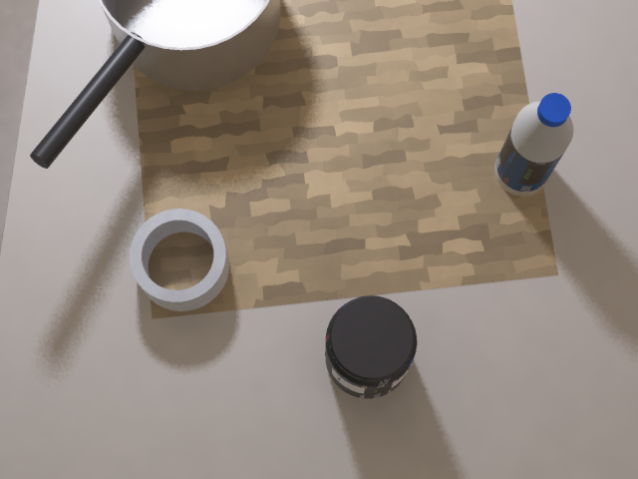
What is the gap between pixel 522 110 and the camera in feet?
3.683

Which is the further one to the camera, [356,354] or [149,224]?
[149,224]

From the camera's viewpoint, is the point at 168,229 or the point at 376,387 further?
the point at 168,229

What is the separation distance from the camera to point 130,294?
47.76 inches

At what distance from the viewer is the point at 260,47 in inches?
49.12

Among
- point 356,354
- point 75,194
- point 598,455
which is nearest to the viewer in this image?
point 356,354

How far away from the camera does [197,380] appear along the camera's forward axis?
1189mm

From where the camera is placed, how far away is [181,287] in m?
1.215

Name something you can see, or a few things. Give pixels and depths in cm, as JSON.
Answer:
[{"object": "bottle", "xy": [534, 145], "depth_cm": 110.6}]

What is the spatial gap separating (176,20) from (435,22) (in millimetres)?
298

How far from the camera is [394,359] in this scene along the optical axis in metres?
1.072

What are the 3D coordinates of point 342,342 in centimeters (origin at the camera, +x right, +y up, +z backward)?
(2.2, -9.9, -107.7)

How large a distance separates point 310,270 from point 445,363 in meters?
0.175

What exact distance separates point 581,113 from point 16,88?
3.936ft

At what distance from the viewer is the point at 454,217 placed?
1235 millimetres

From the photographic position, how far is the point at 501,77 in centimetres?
127.7

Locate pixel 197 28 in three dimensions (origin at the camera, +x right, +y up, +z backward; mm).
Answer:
(-139, 242, -1289)

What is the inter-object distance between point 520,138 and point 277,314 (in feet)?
1.045
